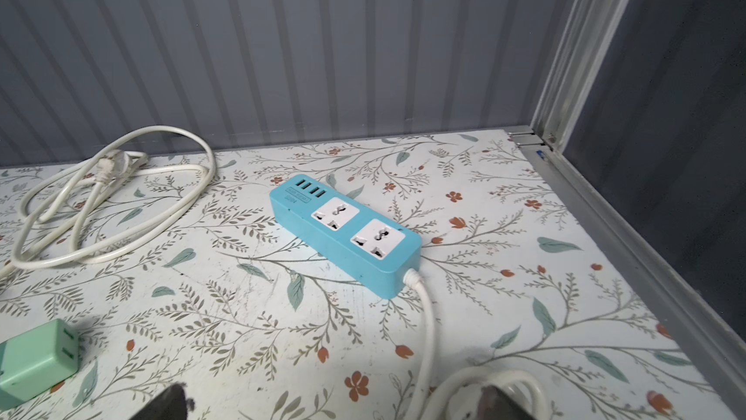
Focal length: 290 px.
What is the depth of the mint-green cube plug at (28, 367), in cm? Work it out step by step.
True size ≈ 4.4 cm
Edges: (12, 337), (42, 393)
Size in pixels = sqrt((42 - 12)^2 + (393 - 337)^2) = 64 px
Distance from the camera = focal length * true size / size in pixels = 290 * 4.4 / 64 = 19.9 cm
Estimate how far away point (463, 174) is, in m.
0.349
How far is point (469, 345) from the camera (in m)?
0.206
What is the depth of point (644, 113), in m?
0.301
